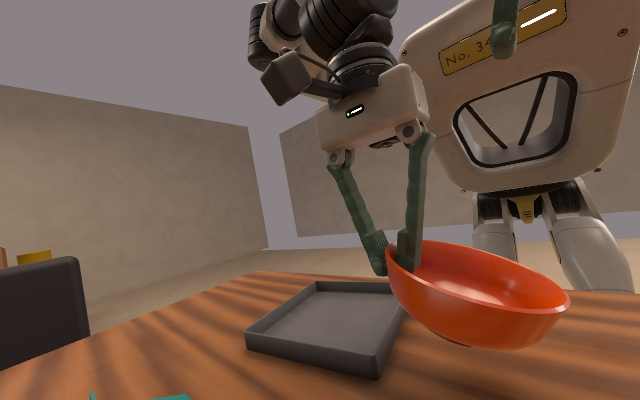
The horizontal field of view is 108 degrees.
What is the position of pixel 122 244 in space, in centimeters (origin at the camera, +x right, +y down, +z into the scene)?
(-366.0, 82.5, 430.1)

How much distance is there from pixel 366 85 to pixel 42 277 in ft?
2.478

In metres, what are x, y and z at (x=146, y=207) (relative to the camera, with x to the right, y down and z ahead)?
(-3.491, 0.151, 4.670)

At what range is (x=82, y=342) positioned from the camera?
42.6 centimetres

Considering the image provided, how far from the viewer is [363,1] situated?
0.188 m

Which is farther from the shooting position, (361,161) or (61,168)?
(361,161)

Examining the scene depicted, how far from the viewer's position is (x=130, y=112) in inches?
185.68

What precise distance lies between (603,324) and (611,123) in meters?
0.525

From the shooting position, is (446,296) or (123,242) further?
(123,242)

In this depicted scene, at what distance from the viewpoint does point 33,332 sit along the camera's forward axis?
48.1 cm

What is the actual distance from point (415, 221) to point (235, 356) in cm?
27.7

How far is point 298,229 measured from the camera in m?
7.831

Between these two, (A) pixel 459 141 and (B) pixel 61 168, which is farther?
(B) pixel 61 168

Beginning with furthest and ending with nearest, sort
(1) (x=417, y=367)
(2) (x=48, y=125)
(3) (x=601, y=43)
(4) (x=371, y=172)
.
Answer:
(4) (x=371, y=172)
(2) (x=48, y=125)
(3) (x=601, y=43)
(1) (x=417, y=367)

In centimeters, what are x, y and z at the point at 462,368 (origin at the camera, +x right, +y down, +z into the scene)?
(12.8, 15.2, 20.9)

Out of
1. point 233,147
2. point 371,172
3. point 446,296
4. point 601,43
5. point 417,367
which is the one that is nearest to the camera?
point 446,296

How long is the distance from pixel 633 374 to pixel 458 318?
0.167 meters

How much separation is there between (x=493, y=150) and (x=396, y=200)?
506.2cm

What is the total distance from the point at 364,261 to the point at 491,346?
337.5cm

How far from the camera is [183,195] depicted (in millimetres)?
5229

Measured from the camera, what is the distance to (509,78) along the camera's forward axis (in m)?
0.527

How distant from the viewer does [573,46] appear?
45.8 centimetres

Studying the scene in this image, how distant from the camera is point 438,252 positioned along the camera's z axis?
23.9cm
